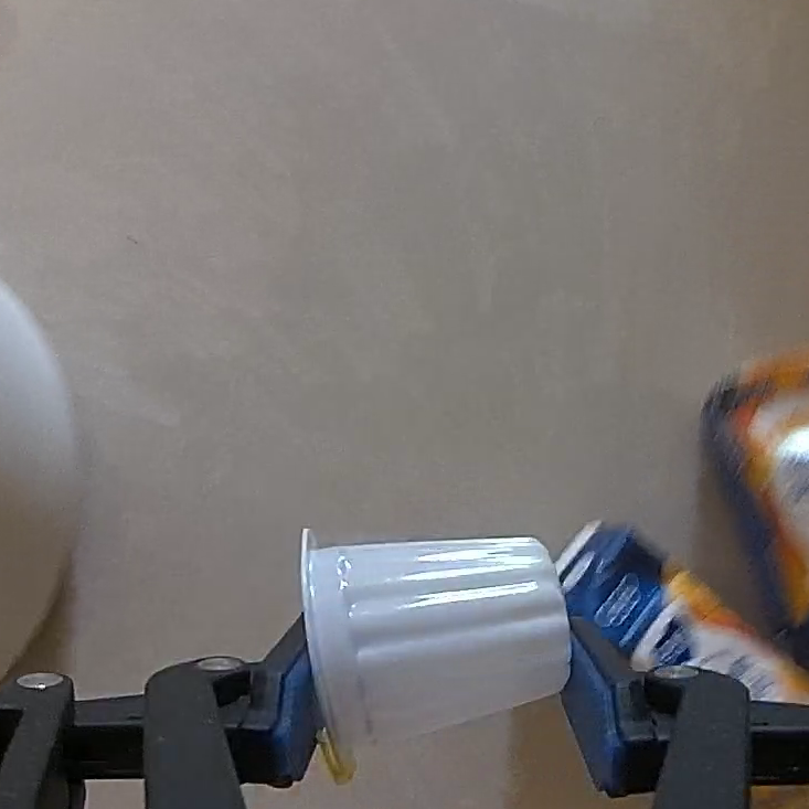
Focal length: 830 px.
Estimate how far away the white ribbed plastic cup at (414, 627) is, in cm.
12.6
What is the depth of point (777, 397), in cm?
25.9
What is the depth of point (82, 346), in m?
0.320
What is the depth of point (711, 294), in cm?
31.7
